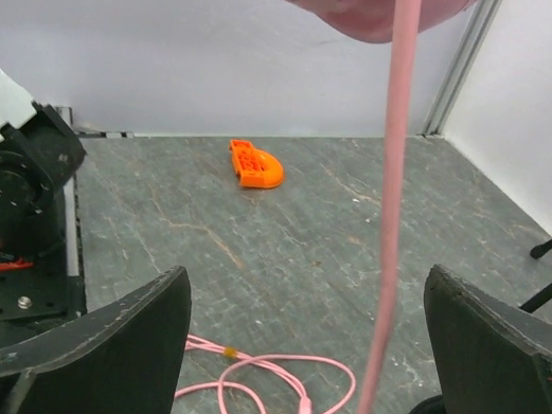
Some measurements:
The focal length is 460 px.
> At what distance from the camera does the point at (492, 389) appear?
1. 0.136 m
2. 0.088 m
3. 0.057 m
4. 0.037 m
2.
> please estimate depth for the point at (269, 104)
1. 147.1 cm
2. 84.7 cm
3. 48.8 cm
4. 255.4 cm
2.
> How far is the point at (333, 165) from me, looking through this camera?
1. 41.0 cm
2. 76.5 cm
2.
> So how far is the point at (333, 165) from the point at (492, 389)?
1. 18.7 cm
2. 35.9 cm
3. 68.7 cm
3.
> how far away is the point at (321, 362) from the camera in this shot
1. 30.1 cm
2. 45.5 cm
2.
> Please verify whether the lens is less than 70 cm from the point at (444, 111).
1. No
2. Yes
1.
